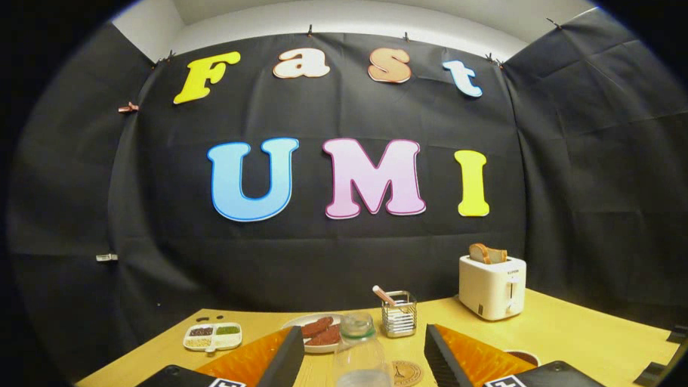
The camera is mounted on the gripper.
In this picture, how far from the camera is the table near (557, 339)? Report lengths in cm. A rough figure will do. about 28 cm
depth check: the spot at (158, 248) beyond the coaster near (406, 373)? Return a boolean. true
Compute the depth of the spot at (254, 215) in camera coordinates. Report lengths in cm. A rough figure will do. about 75 cm
